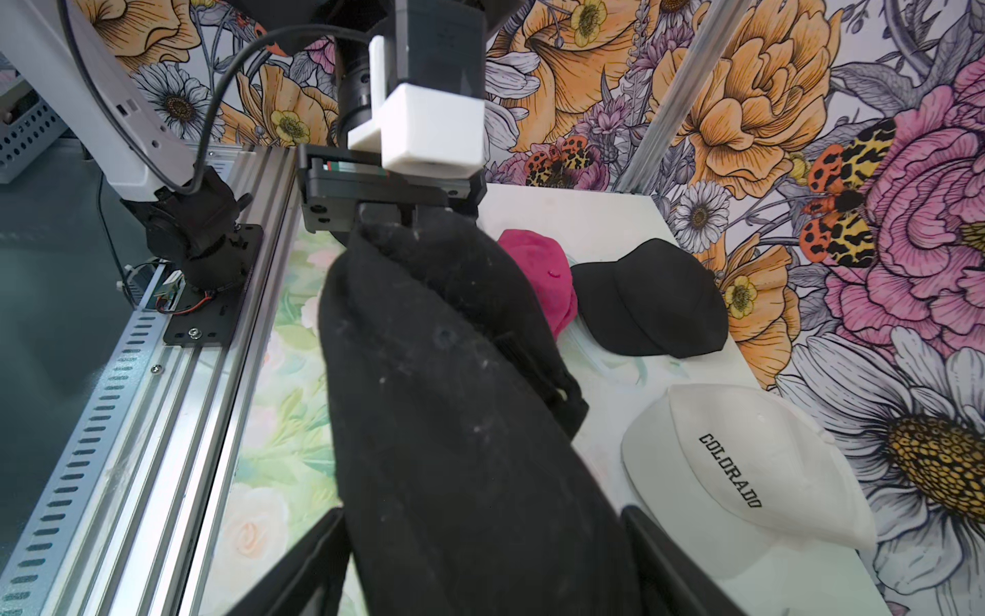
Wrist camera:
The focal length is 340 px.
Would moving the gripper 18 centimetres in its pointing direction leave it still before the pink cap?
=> yes
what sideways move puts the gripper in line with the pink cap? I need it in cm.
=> right by 7.1 centimetres
